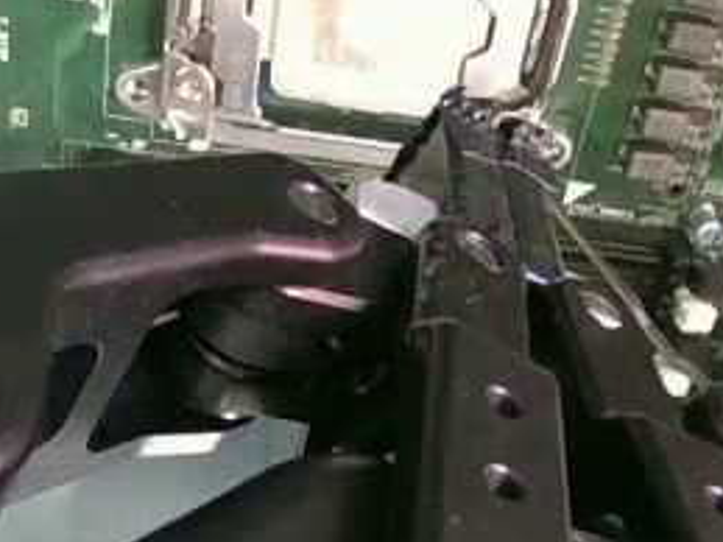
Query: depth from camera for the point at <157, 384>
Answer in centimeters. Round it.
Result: 11 cm.
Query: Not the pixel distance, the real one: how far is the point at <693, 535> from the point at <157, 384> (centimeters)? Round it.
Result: 5 cm.
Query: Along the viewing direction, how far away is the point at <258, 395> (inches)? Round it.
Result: 4 in.
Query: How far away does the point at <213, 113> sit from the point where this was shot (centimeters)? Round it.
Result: 24 cm.
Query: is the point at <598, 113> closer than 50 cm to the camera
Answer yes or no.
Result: Yes.
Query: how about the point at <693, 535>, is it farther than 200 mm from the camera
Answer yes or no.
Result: No.
